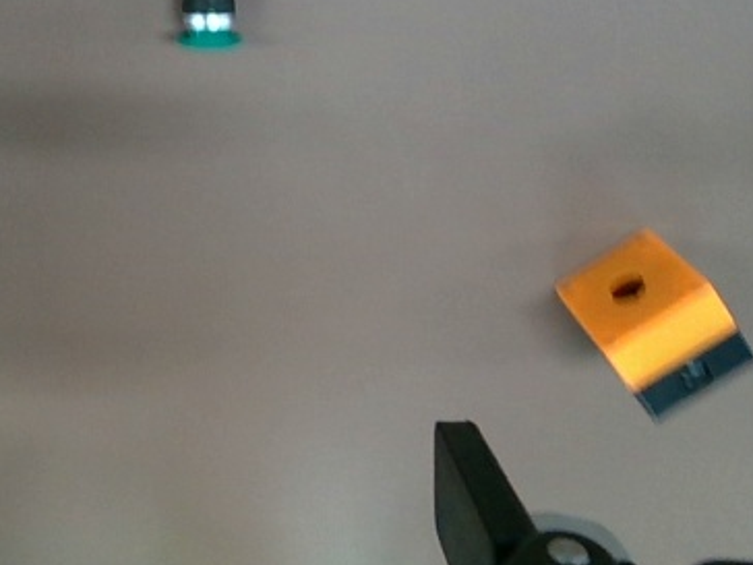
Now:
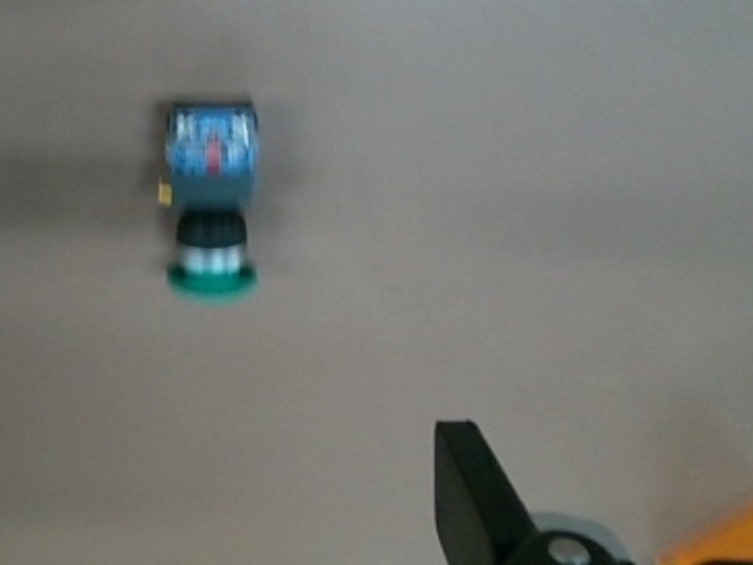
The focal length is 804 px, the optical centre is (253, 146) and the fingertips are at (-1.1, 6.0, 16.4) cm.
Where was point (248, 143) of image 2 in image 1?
out of view
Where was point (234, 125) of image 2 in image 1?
out of view
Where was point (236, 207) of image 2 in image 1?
out of view
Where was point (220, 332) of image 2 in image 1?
[214, 83]
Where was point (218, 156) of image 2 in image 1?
out of view
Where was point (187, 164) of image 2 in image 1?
out of view
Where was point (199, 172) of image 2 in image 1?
out of view
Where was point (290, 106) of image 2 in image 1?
out of view
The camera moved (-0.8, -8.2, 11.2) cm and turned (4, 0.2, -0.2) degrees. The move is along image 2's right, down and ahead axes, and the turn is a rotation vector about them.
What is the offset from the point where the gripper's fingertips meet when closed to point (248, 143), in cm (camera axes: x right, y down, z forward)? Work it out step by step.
Match in image 1: out of view, so can't triangulate
Depth: about 31.0 cm
Right of the camera = (x - centre x) * depth / focal length = (248 - 253) * 31.0 / 804 = -0.2 cm
Down from the camera = (y - centre y) * depth / focal length = (143 - 146) * 31.0 / 804 = -0.1 cm
From the fingertips = (right, down, depth) - fingertips = (-0.2, -0.1, 31.0) - (-1.1, 6.0, 16.4) = (0.9, -6.1, 14.6) cm
Between the fingers? no
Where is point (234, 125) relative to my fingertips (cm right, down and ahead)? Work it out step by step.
Match in image 1: out of view, so can't triangulate
Depth: about 30.9 cm
Right of the camera = (x - centre x) * depth / focal length = (234 - 253) * 30.9 / 804 = -0.7 cm
Down from the camera = (y - centre y) * depth / focal length = (125 - 146) * 30.9 / 804 = -0.8 cm
From the fingertips = (right, down, depth) - fingertips = (-0.7, -0.8, 30.9) - (-1.1, 6.0, 16.4) = (0.4, -6.8, 14.5) cm
Between the fingers? no
